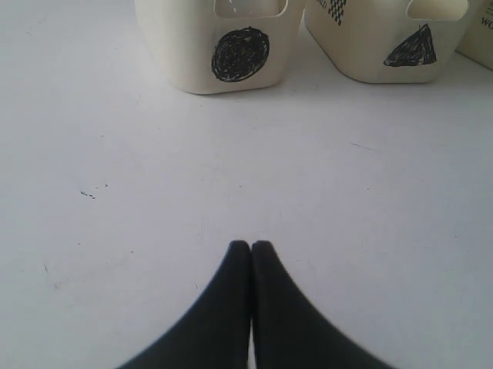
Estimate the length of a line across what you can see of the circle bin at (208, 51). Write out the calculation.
True size ≈ 18.5 cm
Opposite edges: (149, 46), (292, 46)
Apparent size = 292 - 149 = 143 px
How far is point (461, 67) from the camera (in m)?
0.65
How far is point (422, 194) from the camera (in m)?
0.39
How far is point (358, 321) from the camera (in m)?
0.27
